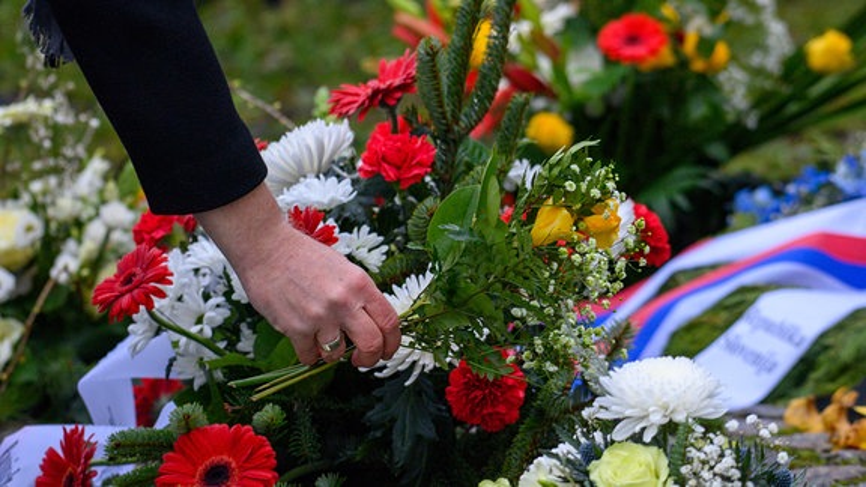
Input: The green leaf seen at (450, 221) from the white chrysanthemum bloom seen at (657, 396), distance? Roughly is fine.
Output: Roughly 0.2 metres
Input: Give the depth of the white chrysanthemum bloom seen at (657, 396) relative to the camera. Roughly is fine.
Output: Roughly 1.2 metres
Input: Estimate depth: the green leaf seen at (450, 221). Roughly is fine.
Output: Roughly 1.3 metres
Input: Length of the straight line joining the surface at (327, 167) and the surface at (325, 274)? Roughly is fine.
Output: Roughly 0.3 metres
Input: Based on this photo, what's the distance between the surface at (448, 157) and the surface at (182, 92)? Roughly is fine.
Output: Roughly 0.4 metres
Input: Is the gap between the camera and the surface at (325, 274) smaller than 2 metres? (Y/N)
Output: Y
Input: Identify the one closer to the camera: the surface at (182, 92) or the surface at (327, 167).
Output: The surface at (182, 92)
Input: How far back from the lens is the surface at (448, 157)? Roughly is fine.
Output: Roughly 1.5 metres
